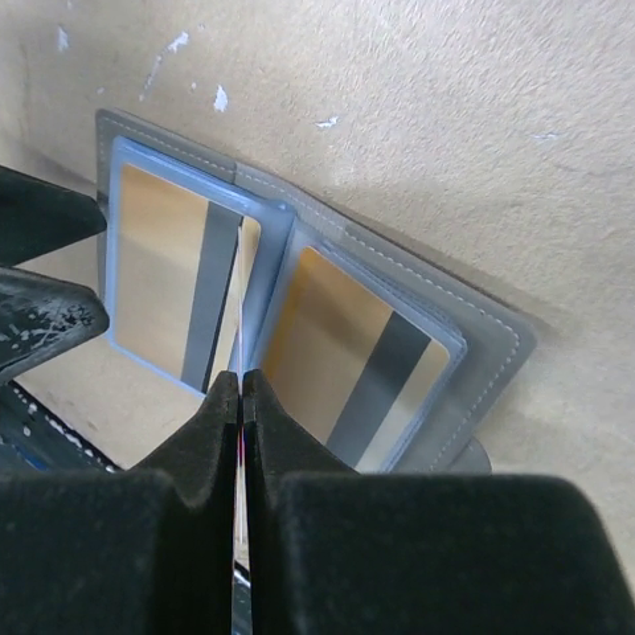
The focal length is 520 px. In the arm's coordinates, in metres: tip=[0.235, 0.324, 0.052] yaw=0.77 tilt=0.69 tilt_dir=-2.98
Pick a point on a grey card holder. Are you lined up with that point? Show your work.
Grey card holder: pixel (499, 340)
Going straight down, the gripper lands at: (297, 332)
Error right in the image ≈ 0.059 m
Error up in the image ≈ 0.011 m
Image right, in the arm's axes = (cos(yaw), sin(yaw)) = (cos(0.77), sin(0.77)) = (0.718, 0.696)
Image up, in the arm's axes = (-sin(yaw), cos(yaw)) = (-0.696, 0.718)
Move = error right × image right + error up × image up = 0.059 × (0.718, 0.696) + 0.011 × (-0.696, 0.718) = (0.035, 0.049) m
New position = tip + move = (0.235, 0.324) + (0.035, 0.049) = (0.270, 0.373) m
Distance to move = √(0.035² + 0.049²) = 0.060 m
Lined up (within 0.02 m)? 0.060 ≥ 0.02, so no
